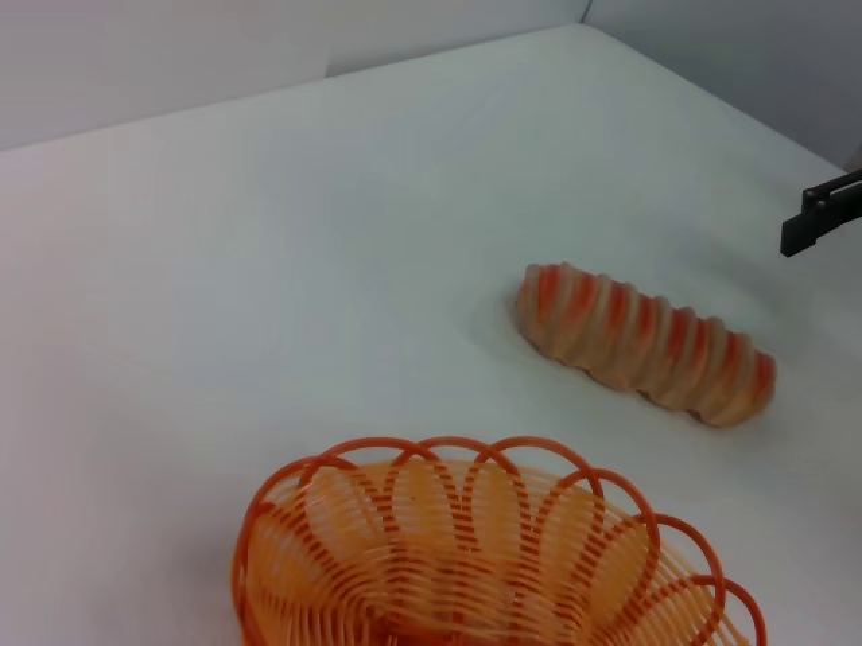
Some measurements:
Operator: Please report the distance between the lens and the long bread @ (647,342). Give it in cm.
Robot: Depth: 40.9cm.
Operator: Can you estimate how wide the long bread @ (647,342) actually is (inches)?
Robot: It measures about 2.2in.
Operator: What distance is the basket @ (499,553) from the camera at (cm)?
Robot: Close to 31.5cm.
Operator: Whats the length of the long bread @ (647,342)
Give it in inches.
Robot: About 5.4in, I think.
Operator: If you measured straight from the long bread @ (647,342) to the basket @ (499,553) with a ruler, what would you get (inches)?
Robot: Approximately 5.8in.
